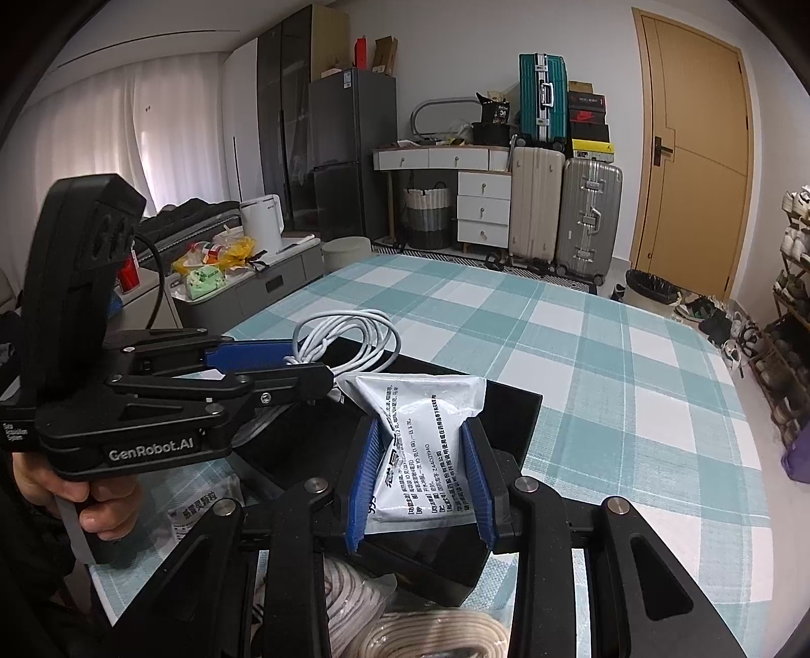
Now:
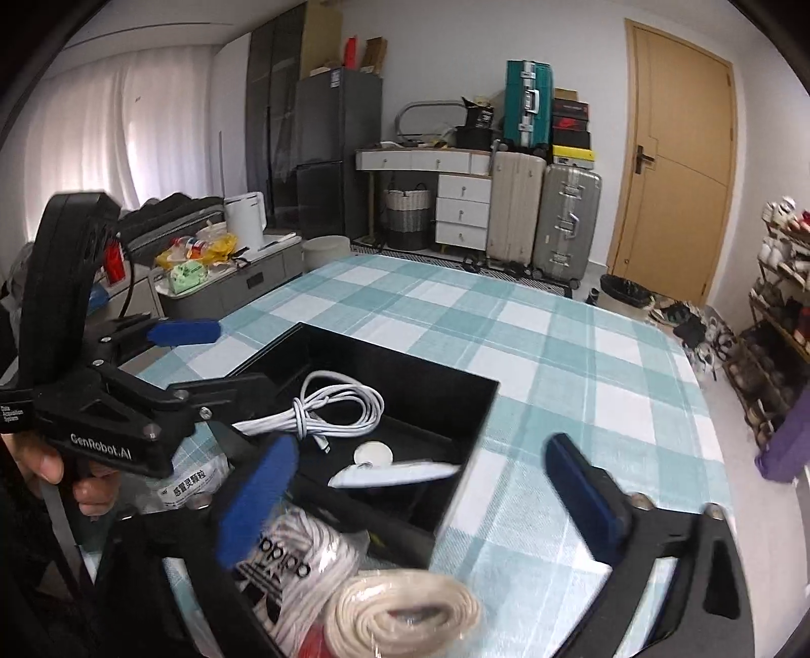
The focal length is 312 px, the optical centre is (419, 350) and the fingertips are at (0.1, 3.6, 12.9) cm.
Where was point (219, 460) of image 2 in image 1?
[231, 480]
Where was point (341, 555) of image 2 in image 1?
[364, 600]
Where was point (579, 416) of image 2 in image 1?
[619, 425]
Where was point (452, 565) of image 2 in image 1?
[486, 597]
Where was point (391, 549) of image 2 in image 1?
[420, 588]
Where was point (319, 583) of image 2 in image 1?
[340, 630]
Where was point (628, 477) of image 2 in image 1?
[670, 490]
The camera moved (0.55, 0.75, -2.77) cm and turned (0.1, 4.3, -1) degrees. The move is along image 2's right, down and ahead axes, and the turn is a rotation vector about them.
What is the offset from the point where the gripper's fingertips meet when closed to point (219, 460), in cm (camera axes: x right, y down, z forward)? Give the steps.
In image 1: (231, 480)
Lens distortion: too large to triangulate
Depth by eye ≈ 22.0 cm
Right of the camera ≈ -17.5 cm
Down from the camera ≈ 9.7 cm
From the fingertips = (right, down, depth) - fingertips = (-17.5, 9.7, 22.0) - (0.1, 3.6, 12.9) = (-17.6, 6.1, 9.1) cm
Would closing now pinch that exact spot? no
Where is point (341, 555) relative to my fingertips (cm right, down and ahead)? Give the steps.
In image 1: (364, 600)
Lens distortion: too large to triangulate
Depth by eye ≈ 13.6 cm
Right of the camera ≈ -4.2 cm
Down from the camera ≈ 11.0 cm
From the fingertips = (right, down, depth) - fingertips = (-4.2, 11.0, 13.6) - (0.1, 3.6, 12.9) = (-4.3, 7.4, 0.7) cm
Would closing now pinch that exact spot? no
